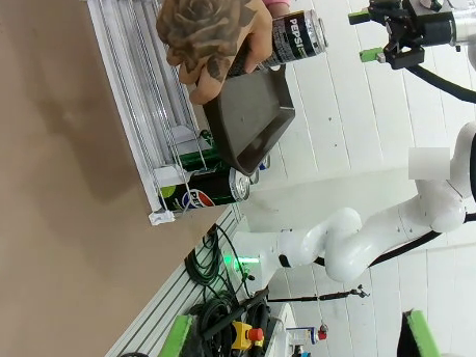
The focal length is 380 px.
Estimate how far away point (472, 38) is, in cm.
50.0
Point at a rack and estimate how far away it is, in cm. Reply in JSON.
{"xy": [158, 118], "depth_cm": 60.6}
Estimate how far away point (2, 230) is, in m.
0.328
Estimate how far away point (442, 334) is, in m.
2.214
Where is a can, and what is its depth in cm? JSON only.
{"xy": [222, 186], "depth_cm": 52.7}
